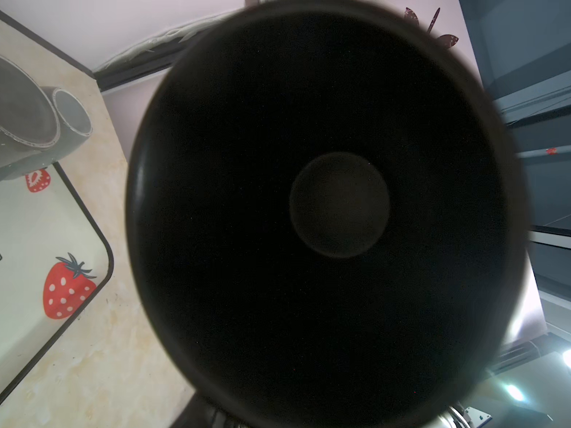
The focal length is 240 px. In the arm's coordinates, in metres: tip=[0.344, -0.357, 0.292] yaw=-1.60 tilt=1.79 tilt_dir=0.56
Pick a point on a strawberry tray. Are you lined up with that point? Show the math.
Strawberry tray: pixel (21, 255)
Where the gripper would land, going straight down: left of the picture
Gap right in the picture ≈ -0.138 m (measured parallel to the ground, though from here the point appears right of the landing spot)
Gap up in the picture ≈ 0.180 m
Picture right, in the arm's axes = (cos(yaw), sin(yaw)) = (cos(-1.60), sin(-1.60)) = (-0.029, -1.000)
Picture up, in the arm's axes = (-sin(yaw), cos(yaw)) = (1.000, -0.029)
Move = gap right · picture right + gap up · picture up = -0.138 · (-0.029, -1.000) + 0.180 · (1.000, -0.029) = (0.184, 0.133) m
Target = tip + move = (0.344, -0.357) + (0.184, 0.133) = (0.528, -0.224) m
Length of the move = √(0.184² + 0.133²) = 0.227 m
Lined up (within 0.02 m)? 0.227 ≥ 0.02, so no
